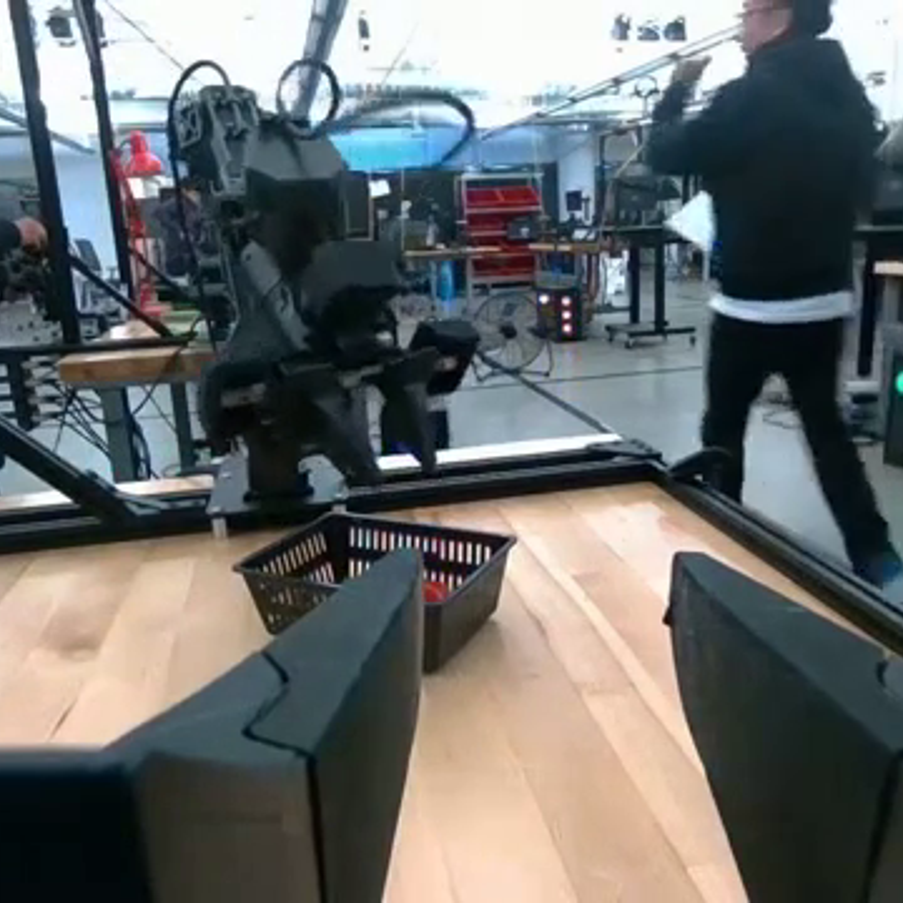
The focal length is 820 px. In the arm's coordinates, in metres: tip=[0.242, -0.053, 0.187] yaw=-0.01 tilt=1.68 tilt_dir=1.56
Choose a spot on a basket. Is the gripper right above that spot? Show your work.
Basket: pixel (465, 605)
Going straight down, the gripper lands: below the picture
Error right in the picture ≈ -0.032 m
Error up in the picture ≈ 0.367 m
Picture right, in the arm's axes = (cos(yaw), sin(yaw)) = (cos(-0.01), sin(-0.01)) = (1.000, -0.010)
Picture up, in the arm's axes = (-sin(yaw), cos(yaw)) = (0.010, 1.000)
Move = error right × picture right + error up × picture up = -0.032 × (1.000, -0.010) + 0.367 × (0.010, 1.000) = (-0.028, 0.367) m
Goal = tip + move = (0.242, -0.053) + (-0.028, 0.367) = (0.214, 0.314) m
Length of the move = √((-0.028)² + 0.367²) = 0.368 m
Lined up (within 0.02 m)? 0.368 ≥ 0.02, so no
